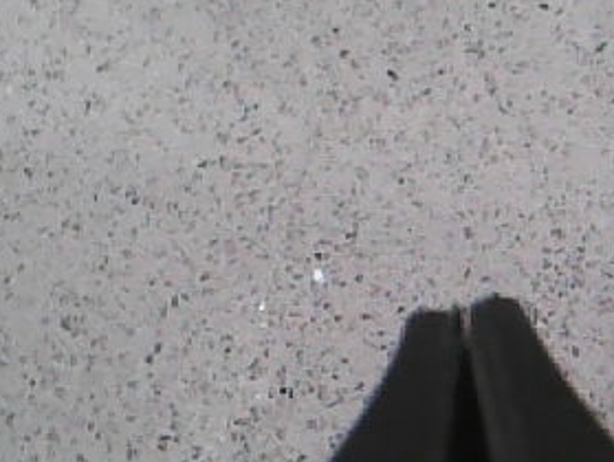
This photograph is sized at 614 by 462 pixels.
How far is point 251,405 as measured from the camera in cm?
30.1

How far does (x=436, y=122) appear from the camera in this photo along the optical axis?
308mm

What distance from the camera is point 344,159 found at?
314mm

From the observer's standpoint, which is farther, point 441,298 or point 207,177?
point 207,177

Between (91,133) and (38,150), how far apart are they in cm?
1.7

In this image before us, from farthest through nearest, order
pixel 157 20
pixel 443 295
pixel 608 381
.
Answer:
pixel 157 20 → pixel 443 295 → pixel 608 381

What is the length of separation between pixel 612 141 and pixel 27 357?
0.574 ft

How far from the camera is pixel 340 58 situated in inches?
12.78

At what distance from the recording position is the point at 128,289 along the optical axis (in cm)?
32.3

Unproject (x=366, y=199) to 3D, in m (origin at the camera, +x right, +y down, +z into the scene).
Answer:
(0.017, -0.009, 0.308)

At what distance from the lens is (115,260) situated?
0.327 metres

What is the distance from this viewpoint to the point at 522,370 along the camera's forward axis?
0.317 feet

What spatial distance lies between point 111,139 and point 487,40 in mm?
119

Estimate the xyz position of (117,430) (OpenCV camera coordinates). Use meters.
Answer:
(-0.049, 0.052, 0.311)

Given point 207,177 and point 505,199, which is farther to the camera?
point 207,177

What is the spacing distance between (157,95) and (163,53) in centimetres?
1.4

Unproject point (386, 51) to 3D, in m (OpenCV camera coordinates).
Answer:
(0.023, -0.053, 0.320)

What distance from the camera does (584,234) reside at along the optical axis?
28.5 centimetres

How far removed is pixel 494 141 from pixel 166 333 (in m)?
0.106

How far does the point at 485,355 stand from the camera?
0.329ft

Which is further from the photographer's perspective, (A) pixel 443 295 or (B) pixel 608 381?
(A) pixel 443 295

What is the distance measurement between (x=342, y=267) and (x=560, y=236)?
6.1 centimetres

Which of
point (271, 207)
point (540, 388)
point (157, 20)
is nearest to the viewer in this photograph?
point (540, 388)
